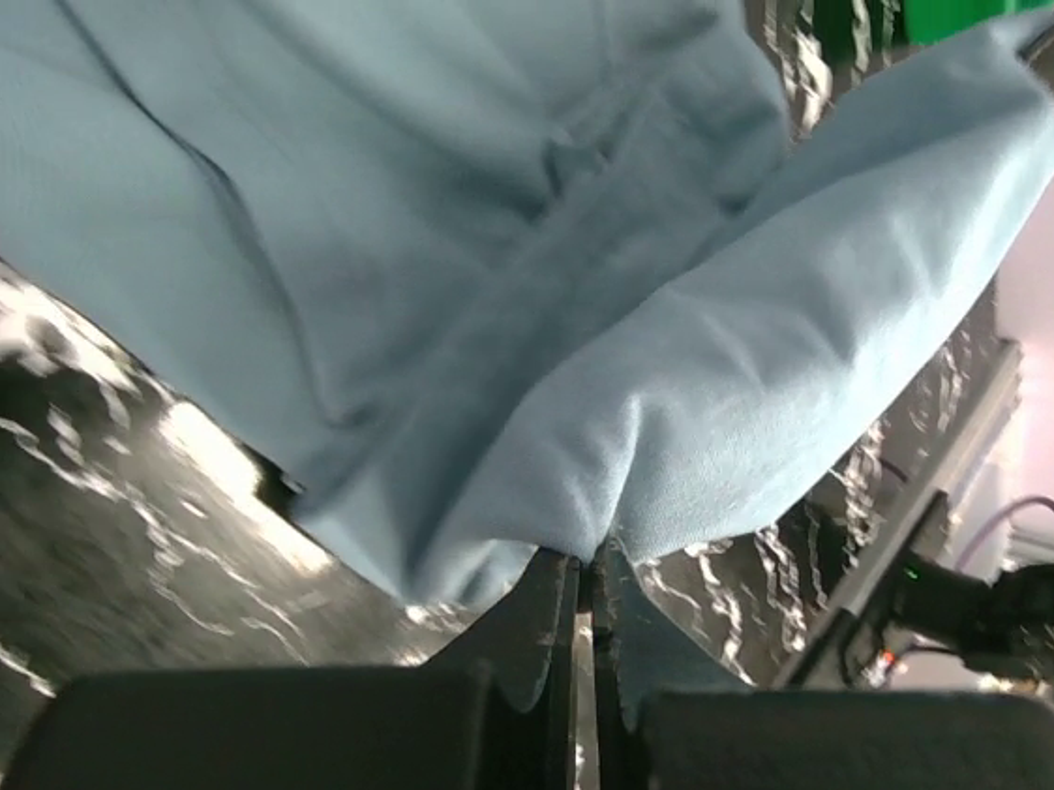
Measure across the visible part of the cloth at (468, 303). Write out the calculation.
Real size ~ 22.2 cm
Opposite edges: (68, 303), (972, 303)
Size in pixels = 972 - 68 = 904 px
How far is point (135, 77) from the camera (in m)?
0.17
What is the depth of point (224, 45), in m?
0.18
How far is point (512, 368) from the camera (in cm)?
25.1
